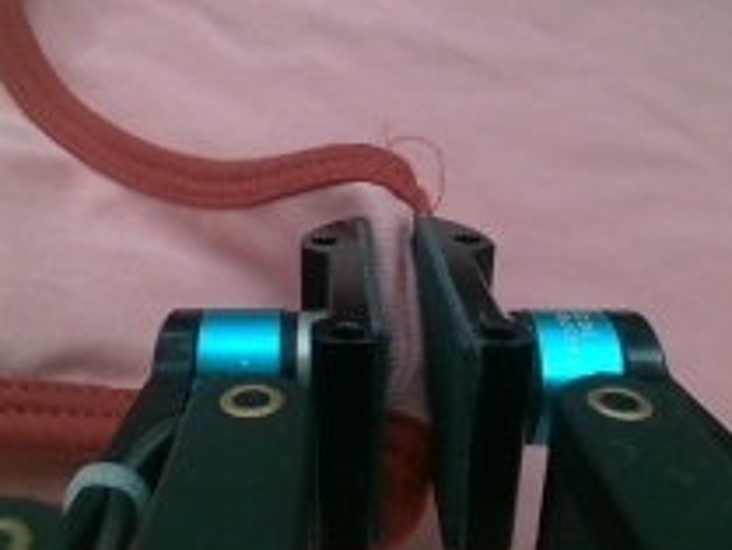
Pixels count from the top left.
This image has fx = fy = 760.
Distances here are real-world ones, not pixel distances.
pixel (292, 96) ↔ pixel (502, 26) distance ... 50 mm
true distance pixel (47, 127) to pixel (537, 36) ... 103 mm
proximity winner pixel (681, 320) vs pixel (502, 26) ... pixel (681, 320)
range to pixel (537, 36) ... 167 mm
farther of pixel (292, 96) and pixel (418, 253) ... pixel (292, 96)
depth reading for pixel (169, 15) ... 162 mm
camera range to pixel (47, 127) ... 132 mm
